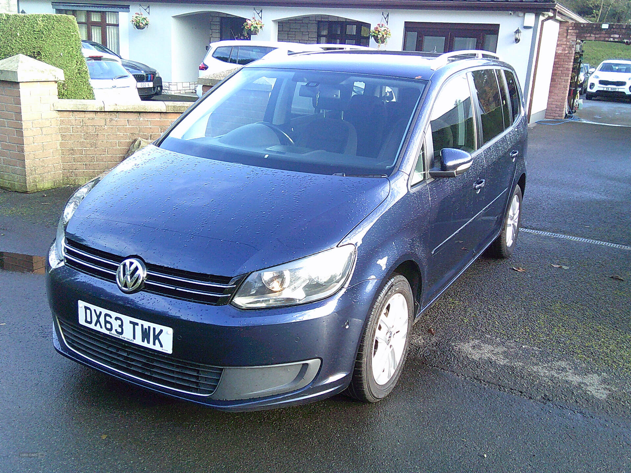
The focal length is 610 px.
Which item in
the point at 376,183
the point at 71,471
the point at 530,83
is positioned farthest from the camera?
the point at 530,83

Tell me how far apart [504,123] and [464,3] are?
46.4 ft

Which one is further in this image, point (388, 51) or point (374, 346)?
point (388, 51)

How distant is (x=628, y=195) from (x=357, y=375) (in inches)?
303

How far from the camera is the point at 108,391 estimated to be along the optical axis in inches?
124

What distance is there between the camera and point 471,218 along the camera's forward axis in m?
4.14

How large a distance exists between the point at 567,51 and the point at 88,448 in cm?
2064

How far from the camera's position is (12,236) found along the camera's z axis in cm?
561

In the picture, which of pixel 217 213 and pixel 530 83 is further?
pixel 530 83

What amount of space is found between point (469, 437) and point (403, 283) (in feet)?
2.64

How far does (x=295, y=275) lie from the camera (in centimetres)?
257

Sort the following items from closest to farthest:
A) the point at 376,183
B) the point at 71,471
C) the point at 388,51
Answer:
the point at 71,471
the point at 376,183
the point at 388,51

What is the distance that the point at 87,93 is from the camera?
8531mm

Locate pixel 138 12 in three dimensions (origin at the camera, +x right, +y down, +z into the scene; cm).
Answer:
(-652, -826, 2233)

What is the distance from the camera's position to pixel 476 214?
424 cm

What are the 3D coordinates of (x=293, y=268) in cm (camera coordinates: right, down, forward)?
(-9, 14, 257)

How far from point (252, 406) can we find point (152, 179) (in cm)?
135

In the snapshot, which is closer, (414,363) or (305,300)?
(305,300)

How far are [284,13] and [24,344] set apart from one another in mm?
18990

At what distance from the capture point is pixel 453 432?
9.72ft

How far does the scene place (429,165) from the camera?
348cm

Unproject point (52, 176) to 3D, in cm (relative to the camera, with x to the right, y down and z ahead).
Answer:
(-317, -72, 728)

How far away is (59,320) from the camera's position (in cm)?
294
